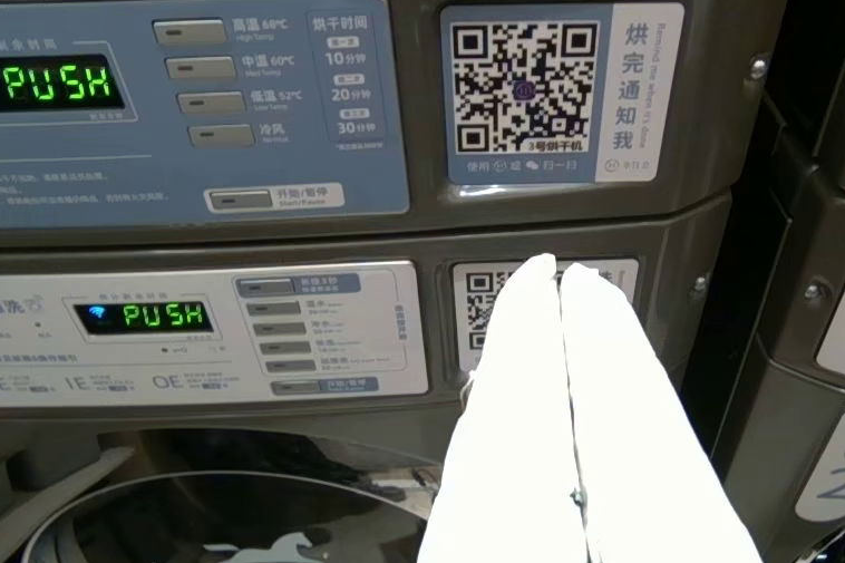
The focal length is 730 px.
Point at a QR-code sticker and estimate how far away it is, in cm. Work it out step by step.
Location: (522, 61)
Edge pixels: (453, 87), (594, 87)
Apparent size = 594 - 453 = 141 px
Actual size: about 6.1 cm
Depth = focal length * actual size / apparent size = 730 * 6.1 / 141 = 31.6 cm
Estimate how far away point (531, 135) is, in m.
0.33
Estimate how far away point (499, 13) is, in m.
0.29
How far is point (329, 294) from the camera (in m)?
0.38
